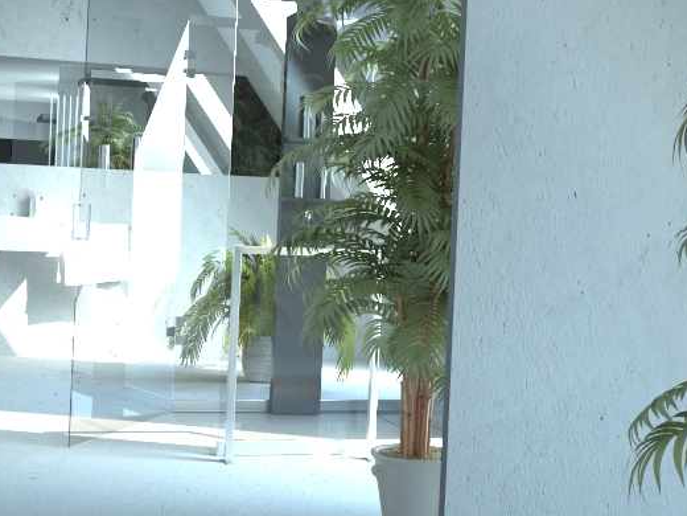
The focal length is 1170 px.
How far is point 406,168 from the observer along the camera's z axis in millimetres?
2591

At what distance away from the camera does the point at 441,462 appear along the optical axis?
2.65 metres

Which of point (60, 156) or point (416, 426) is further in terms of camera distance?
point (416, 426)

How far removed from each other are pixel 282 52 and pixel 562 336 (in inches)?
35.9

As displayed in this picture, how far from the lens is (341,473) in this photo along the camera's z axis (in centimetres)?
258

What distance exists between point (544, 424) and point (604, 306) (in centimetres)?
30

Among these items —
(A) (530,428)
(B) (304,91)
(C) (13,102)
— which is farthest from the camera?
(A) (530,428)

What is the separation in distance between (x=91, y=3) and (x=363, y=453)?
112cm

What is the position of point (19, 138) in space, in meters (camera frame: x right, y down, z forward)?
(-0.65, -0.24, 2.32)

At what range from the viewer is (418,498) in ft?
8.66

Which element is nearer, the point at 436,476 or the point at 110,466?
the point at 110,466

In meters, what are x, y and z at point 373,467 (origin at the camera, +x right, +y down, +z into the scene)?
(0.06, 0.46, 2.60)

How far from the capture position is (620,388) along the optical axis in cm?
277

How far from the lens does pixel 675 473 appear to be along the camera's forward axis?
9.29 ft

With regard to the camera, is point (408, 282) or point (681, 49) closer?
point (408, 282)

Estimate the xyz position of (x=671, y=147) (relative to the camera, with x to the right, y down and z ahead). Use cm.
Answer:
(77, -26, 278)

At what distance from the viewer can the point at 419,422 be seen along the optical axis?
2632 millimetres

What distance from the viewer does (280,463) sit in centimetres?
253

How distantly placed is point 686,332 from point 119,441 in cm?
135

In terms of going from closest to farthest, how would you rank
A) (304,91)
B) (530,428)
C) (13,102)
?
1. (13,102)
2. (304,91)
3. (530,428)

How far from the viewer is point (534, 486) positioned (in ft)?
8.90

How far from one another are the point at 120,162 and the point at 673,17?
134 cm

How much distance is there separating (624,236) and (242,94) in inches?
37.7
